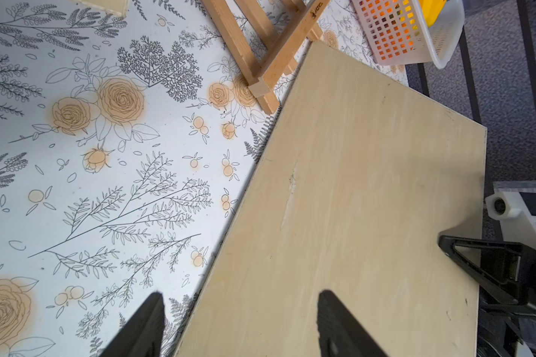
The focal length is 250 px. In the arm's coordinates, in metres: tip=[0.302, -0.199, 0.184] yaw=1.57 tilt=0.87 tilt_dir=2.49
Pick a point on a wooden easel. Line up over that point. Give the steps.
Wooden easel: at (263, 75)
Spot straight below the gripper: (132, 247)
Gap right in the picture ≈ 0.125 m
Gap up in the picture ≈ 0.175 m
Picture right, in the arm's axes = (cos(yaw), sin(yaw)) = (cos(1.57), sin(1.57)) = (0.001, 1.000)
Picture up, in the arm's axes = (-sin(yaw), cos(yaw)) = (-1.000, 0.001)
Move = gap right × picture right + gap up × picture up = 0.125 × (0.001, 1.000) + 0.175 × (-1.000, 0.001) = (-0.175, 0.125) m
New position = tip + move = (0.302, -0.199) + (-0.175, 0.125) = (0.127, -0.074) m
Length of the move = √((-0.175)² + 0.125²) = 0.215 m
Lined up already (within 0.02 m)? 0.215 ≥ 0.02, so no
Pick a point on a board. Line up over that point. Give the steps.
Board: at (368, 175)
Spot straight below the gripper: (132, 247)
Gap right in the picture ≈ 0.277 m
Gap up in the picture ≈ 0.072 m
Picture right, in the arm's axes = (cos(yaw), sin(yaw)) = (cos(1.57), sin(1.57)) = (0.001, 1.000)
Picture up, in the arm's axes = (-sin(yaw), cos(yaw)) = (-1.000, 0.001)
Move = gap right × picture right + gap up × picture up = 0.277 × (0.001, 1.000) + 0.072 × (-1.000, 0.001) = (-0.072, 0.277) m
New position = tip + move = (0.302, -0.199) + (-0.072, 0.277) = (0.230, 0.078) m
Length of the move = √((-0.072)² + 0.277²) = 0.286 m
Lined up already (within 0.02 m)? 0.286 ≥ 0.02, so no
